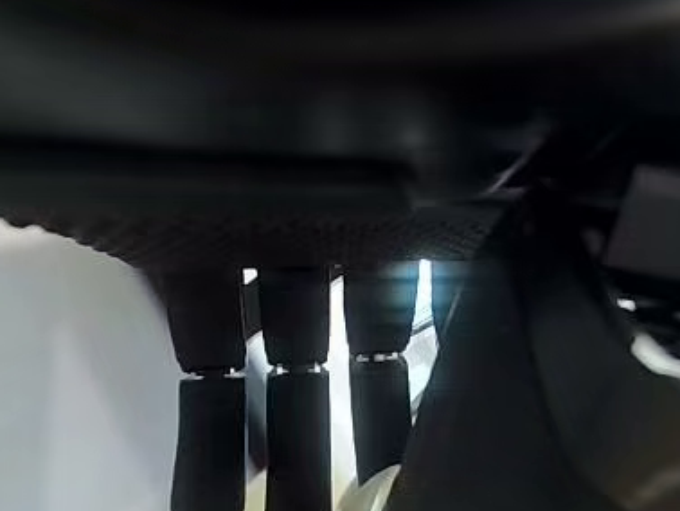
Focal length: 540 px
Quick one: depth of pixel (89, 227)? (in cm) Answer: About 7.2 centimetres
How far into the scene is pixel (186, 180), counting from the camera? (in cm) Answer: About 6.3 centimetres
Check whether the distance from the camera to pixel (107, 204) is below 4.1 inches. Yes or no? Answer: Yes
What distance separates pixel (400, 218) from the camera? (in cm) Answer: About 7.2 centimetres
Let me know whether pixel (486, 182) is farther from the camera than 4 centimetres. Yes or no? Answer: Yes
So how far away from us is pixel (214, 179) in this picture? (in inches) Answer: About 2.5 inches
